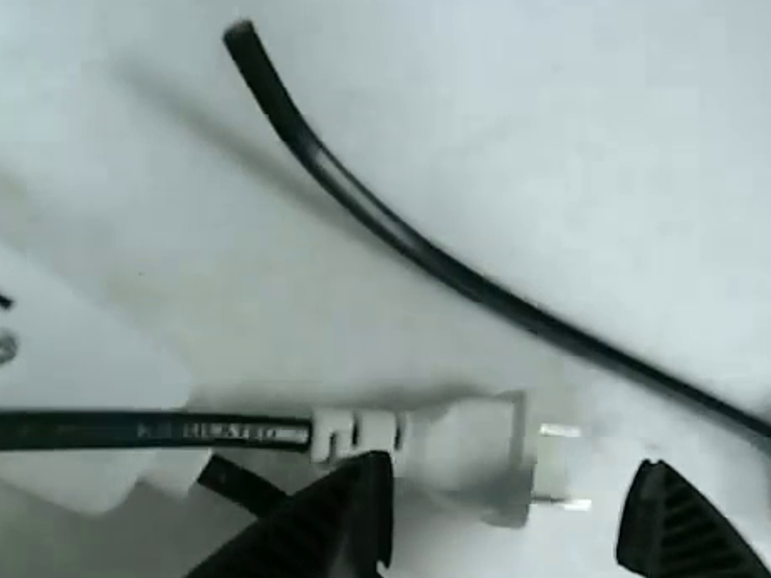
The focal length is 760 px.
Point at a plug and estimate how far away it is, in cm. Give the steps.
Pixel: (469, 451)
Edges: (444, 403), (453, 509)
Size in the image = sqrt((453 - 444)^2 + (509 - 403)^2) = 106 px
Actual size ≈ 1.9 cm
Distance from the camera = focal length * actual size / size in the image = 760 * 1.9 / 106 = 13.6 cm
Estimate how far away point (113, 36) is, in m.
0.14
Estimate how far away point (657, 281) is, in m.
0.16
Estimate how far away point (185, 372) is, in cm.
12.3
